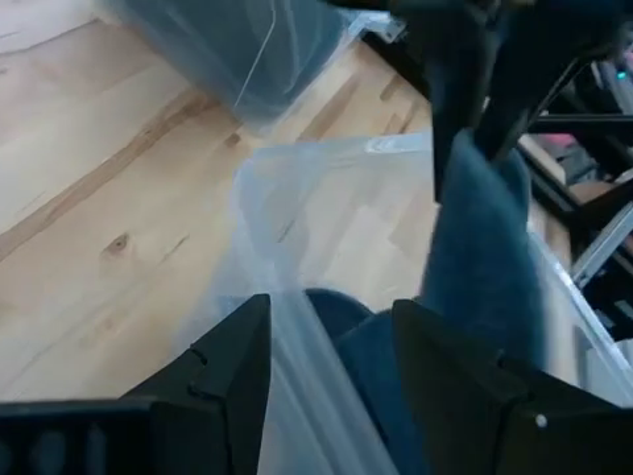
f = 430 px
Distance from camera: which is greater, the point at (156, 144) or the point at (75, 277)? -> The point at (156, 144)
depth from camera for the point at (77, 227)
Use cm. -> 25.5cm
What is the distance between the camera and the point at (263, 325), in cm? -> 8.7cm
